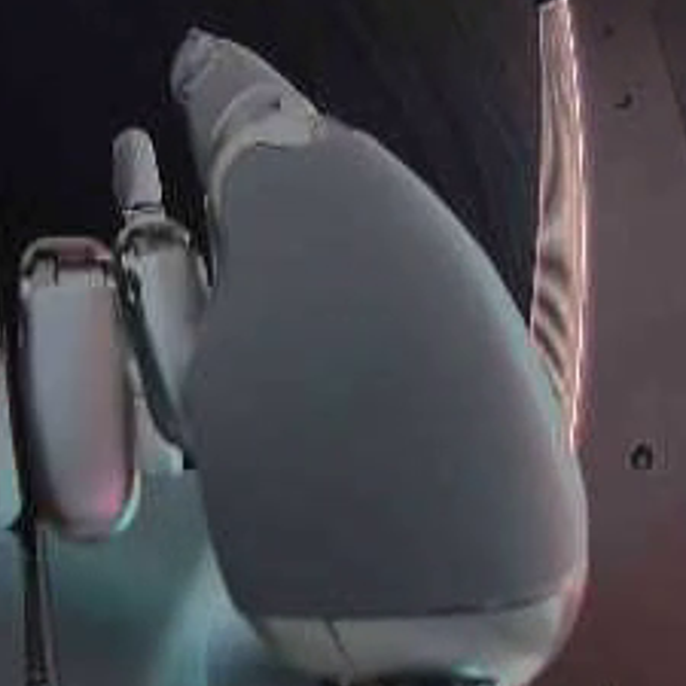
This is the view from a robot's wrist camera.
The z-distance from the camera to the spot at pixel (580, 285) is one hundred forty-nine centimetres.
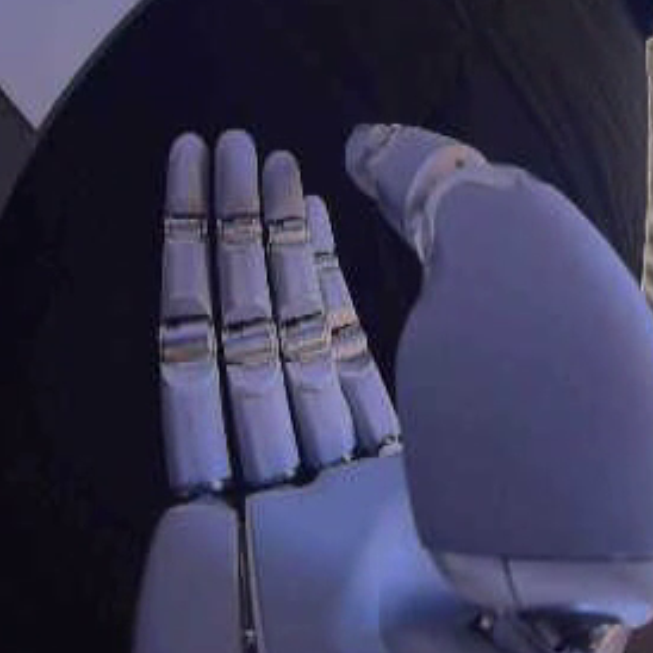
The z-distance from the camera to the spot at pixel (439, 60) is fifty-eight centimetres.
